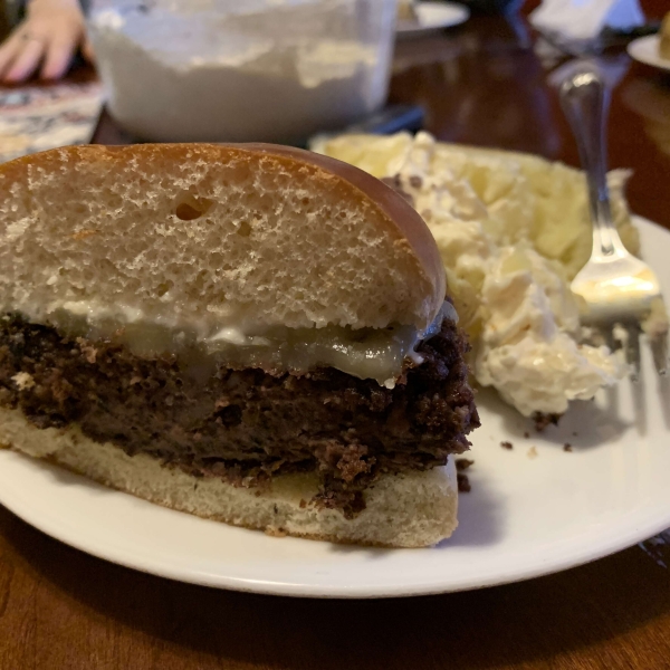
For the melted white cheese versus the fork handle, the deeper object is the fork handle.
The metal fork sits 28.1 centimetres from the camera.
